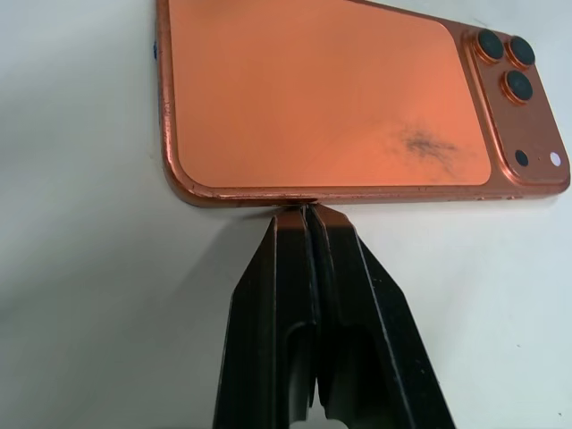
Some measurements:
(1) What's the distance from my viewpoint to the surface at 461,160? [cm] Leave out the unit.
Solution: 11.8
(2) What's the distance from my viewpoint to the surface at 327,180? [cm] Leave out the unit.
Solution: 9.9
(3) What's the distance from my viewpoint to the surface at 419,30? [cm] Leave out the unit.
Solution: 12.9
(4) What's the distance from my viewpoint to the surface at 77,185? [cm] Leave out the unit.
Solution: 8.8
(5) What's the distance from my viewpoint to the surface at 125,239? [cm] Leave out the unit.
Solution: 8.8
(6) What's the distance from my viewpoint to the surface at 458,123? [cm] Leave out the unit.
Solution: 12.3
